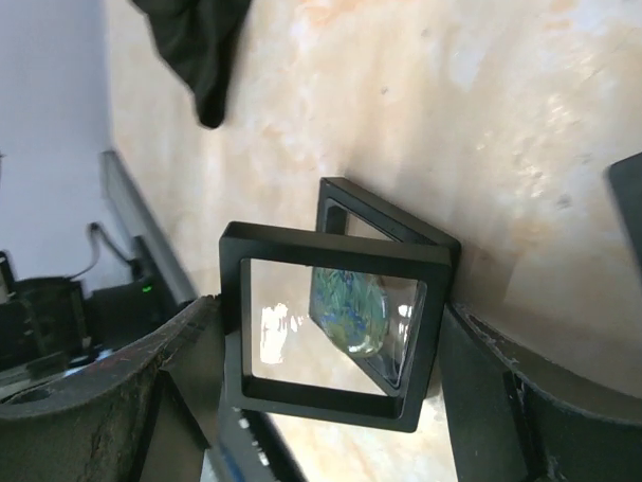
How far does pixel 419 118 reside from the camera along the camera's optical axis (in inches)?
5.97

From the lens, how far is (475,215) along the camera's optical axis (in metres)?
0.138

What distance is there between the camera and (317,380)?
6.38 inches

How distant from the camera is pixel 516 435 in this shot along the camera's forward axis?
0.248ft

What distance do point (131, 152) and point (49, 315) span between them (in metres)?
0.215

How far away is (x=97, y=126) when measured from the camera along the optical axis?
2.181 ft

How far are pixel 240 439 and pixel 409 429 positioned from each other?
240 millimetres

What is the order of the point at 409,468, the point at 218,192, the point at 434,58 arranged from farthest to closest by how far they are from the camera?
1. the point at 218,192
2. the point at 409,468
3. the point at 434,58

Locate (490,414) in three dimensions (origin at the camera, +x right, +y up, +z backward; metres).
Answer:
(0.034, -0.035, -0.090)

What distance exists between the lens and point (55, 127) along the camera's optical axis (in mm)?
637

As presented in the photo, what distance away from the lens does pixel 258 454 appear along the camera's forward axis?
0.331m

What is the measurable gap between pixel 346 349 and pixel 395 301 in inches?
0.99

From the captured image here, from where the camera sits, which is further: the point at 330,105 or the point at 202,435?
the point at 330,105

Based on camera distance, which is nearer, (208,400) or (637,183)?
(637,183)

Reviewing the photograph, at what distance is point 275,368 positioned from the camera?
161 millimetres

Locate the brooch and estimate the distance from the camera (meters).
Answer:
[349, 309], 0.152 meters

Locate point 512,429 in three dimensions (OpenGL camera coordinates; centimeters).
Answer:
(3.4, -3.3, -7.8)

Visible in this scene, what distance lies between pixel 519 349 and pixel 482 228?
4.8 cm
